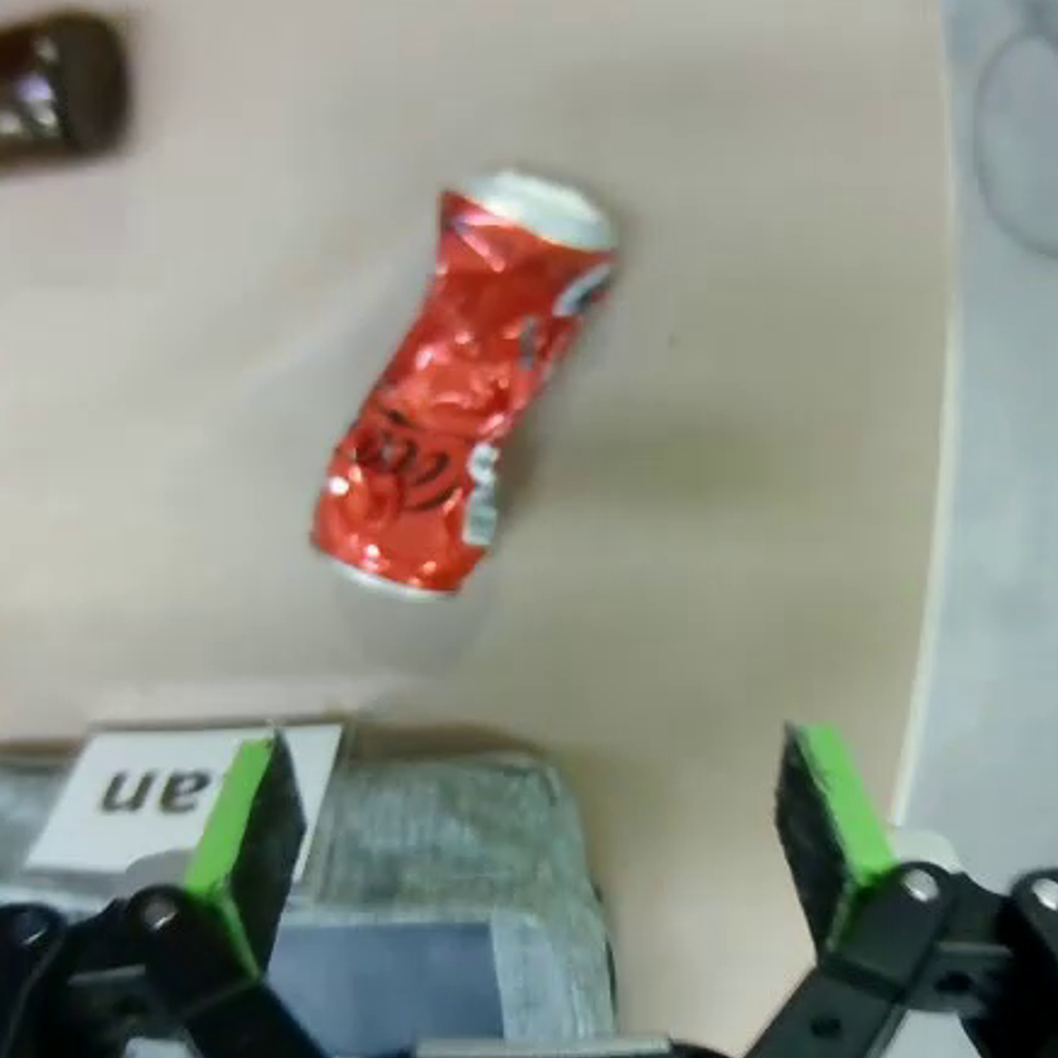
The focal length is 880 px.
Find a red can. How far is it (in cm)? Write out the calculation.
Pixel: (458, 388)
Edge pixels: (377, 584), (551, 182)
Size in pixels = √((551 - 377)² + (584 - 182)²) = 438 px
Actual size ≈ 12.4 cm
Distance = focal length · actual size / size in pixels = 880 · 12.4 / 438 = 24.9 cm
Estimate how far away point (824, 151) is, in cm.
25.2
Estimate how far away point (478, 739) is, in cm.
32.2
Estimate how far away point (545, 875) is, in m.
0.267
